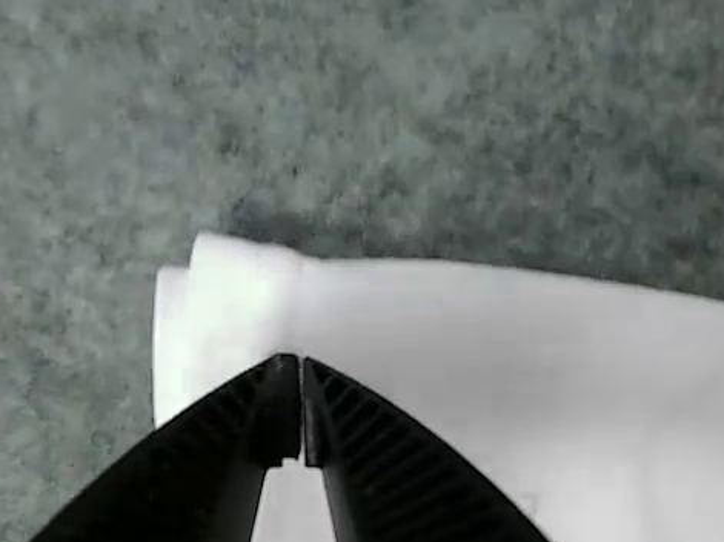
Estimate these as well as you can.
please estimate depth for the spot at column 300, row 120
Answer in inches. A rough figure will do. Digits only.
5
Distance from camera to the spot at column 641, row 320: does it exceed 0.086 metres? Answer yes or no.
Yes
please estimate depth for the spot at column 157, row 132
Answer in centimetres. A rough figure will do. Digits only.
13
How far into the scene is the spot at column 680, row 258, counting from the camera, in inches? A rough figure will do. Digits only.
5
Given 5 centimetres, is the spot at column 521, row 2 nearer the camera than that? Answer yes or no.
No
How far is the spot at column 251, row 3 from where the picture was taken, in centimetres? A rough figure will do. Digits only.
12
